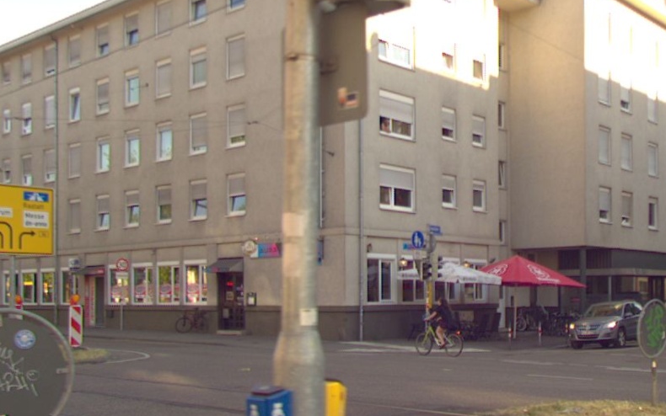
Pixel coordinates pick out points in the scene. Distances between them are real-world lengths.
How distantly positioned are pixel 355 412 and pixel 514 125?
101ft

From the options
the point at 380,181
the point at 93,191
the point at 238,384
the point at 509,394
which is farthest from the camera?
the point at 93,191

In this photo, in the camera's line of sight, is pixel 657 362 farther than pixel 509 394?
Yes

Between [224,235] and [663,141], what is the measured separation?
23339 millimetres

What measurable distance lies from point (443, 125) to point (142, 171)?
13.9 meters

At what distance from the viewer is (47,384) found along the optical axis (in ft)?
47.1

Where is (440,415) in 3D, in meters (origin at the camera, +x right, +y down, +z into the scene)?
(1.28, 2.38, 9.73)

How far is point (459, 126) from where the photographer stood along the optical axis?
3509 centimetres

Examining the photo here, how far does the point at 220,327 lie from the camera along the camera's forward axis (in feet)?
114

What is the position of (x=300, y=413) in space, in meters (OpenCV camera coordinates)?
(-0.38, 2.38, 9.94)

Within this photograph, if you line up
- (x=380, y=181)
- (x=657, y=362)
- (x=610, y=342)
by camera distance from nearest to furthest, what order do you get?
1. (x=657, y=362)
2. (x=610, y=342)
3. (x=380, y=181)

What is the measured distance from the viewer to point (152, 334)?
37.8 metres

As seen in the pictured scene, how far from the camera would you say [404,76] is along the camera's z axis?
8.49 feet

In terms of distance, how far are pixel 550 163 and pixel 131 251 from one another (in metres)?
19.4

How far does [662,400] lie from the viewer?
37.9ft

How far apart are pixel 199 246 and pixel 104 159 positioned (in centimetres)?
931

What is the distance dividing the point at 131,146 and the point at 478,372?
26.9 meters

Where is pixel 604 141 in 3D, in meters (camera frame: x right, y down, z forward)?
(12.48, -3.02, 38.09)

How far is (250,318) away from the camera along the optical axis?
3306cm

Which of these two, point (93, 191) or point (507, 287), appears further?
point (93, 191)

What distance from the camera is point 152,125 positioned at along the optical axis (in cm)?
3863

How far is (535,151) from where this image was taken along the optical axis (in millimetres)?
38230

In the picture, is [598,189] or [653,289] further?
[653,289]
